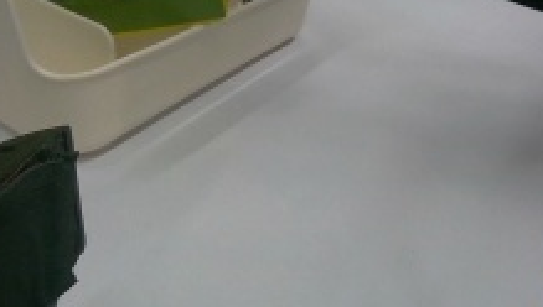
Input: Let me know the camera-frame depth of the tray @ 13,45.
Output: Looks like 215 mm.
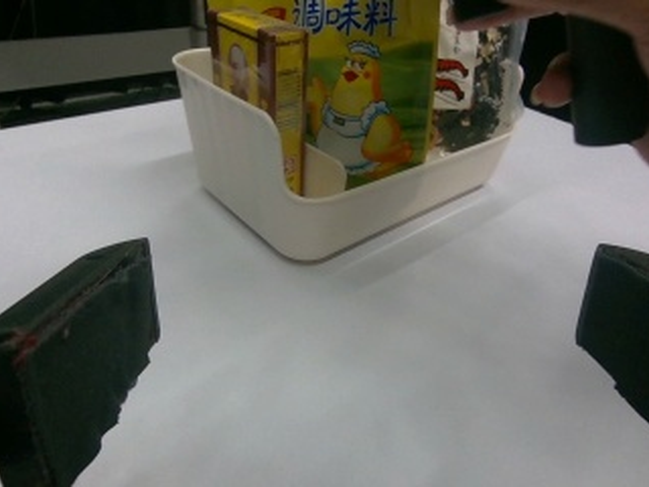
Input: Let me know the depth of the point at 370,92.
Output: Looks like 252 mm.
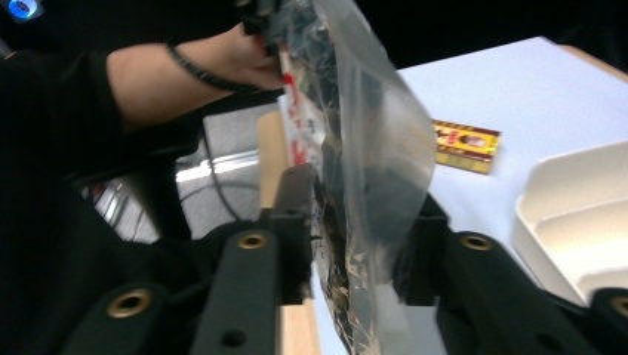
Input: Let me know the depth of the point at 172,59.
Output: Looks like 364 mm.
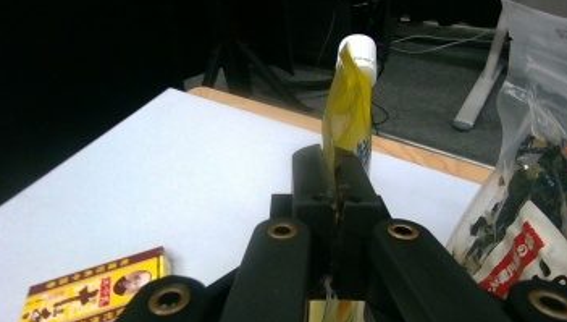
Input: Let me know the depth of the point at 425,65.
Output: Looks like 1708 mm.
